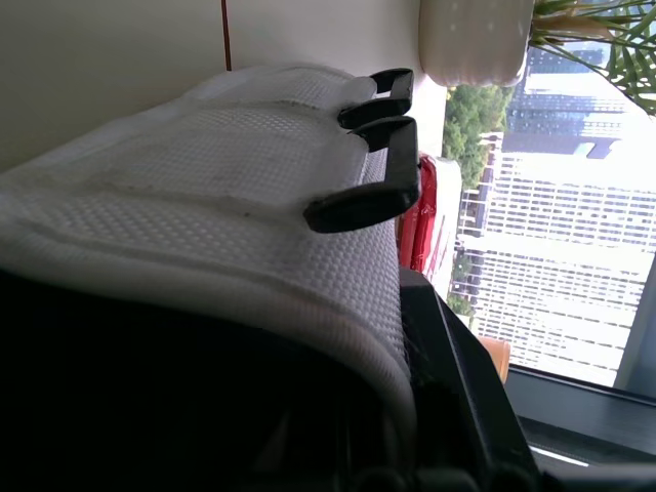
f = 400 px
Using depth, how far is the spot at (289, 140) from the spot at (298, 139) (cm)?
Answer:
0.2 cm
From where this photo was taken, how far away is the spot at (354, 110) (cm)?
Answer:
8.7 cm
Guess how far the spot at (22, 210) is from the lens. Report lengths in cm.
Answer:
5.9 cm
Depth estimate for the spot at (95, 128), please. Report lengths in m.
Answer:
0.076 m
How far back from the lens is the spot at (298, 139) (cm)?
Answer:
7.9 cm
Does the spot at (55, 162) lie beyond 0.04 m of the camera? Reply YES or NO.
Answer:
YES
